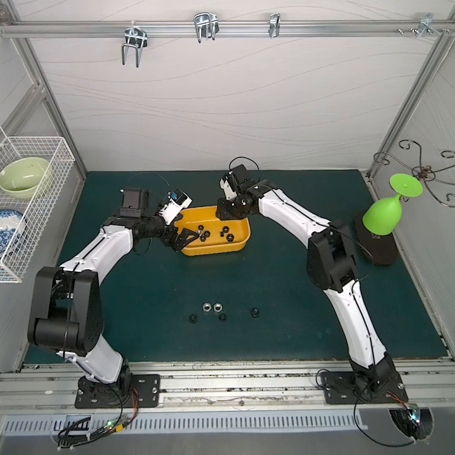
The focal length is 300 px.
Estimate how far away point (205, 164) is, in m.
1.224
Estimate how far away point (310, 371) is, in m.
0.796
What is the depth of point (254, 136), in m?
1.207
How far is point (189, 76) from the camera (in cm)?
93.3
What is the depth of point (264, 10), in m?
0.807
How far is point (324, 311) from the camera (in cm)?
68.0
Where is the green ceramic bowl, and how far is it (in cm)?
(20, 178), 73.2 cm
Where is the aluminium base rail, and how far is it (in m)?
(186, 386), 0.764 m
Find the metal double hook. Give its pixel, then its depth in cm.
(135, 37), 79.8 cm
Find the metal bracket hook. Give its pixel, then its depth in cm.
(427, 24), 78.0 cm
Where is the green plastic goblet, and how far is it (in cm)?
(383, 217), 80.3 cm
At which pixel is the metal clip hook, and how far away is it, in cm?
(207, 28), 77.9 cm
